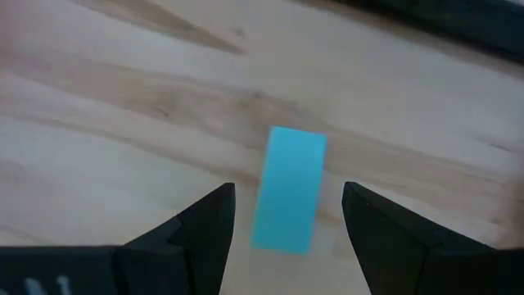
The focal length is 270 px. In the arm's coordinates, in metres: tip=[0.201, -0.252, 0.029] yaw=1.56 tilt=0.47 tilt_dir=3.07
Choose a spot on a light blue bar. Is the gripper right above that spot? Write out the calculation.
Light blue bar: pixel (288, 188)
Where the gripper would land: (284, 191)
Offset right in the image ≈ 0.002 m
Offset up in the image ≈ 0.002 m
Image right, in the arm's axes = (cos(yaw), sin(yaw)) = (cos(1.56), sin(1.56)) = (0.011, 1.000)
Image up, in the arm's axes = (-sin(yaw), cos(yaw)) = (-1.000, 0.011)
Move = offset right × image right + offset up × image up = 0.002 × (0.011, 1.000) + 0.002 × (-1.000, 0.011) = (-0.002, 0.002) m
Goal = tip + move = (0.201, -0.252) + (-0.002, 0.002) = (0.199, -0.250) m
Distance to move = √((-0.002)² + 0.002²) = 0.003 m
Lined up (within 0.02 m)? 0.003 < 0.02, so yes
